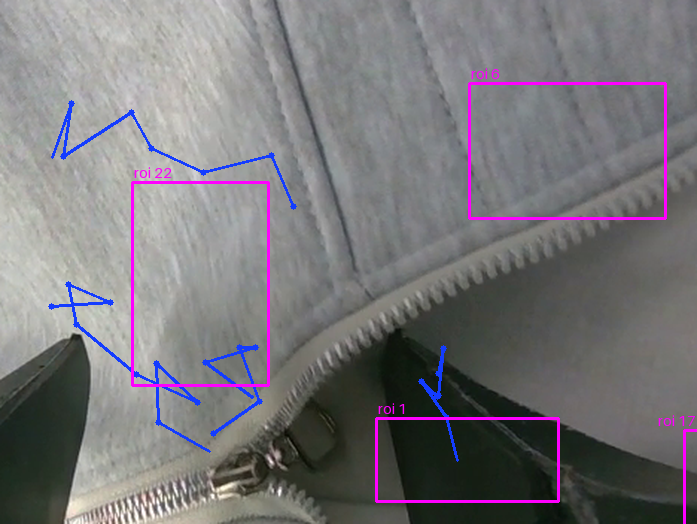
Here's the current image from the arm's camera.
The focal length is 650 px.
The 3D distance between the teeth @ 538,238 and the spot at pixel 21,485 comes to 95 mm.
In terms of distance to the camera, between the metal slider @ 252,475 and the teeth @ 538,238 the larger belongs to the metal slider.
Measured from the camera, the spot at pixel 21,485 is 96 mm away.
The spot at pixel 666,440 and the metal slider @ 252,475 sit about 80 mm from each other.
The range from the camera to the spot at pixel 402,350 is 137 mm.
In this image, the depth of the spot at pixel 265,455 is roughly 141 mm.
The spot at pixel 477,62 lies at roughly 119 mm from the camera.
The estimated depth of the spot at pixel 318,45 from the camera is 125 mm.
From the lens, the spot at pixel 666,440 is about 127 mm away.
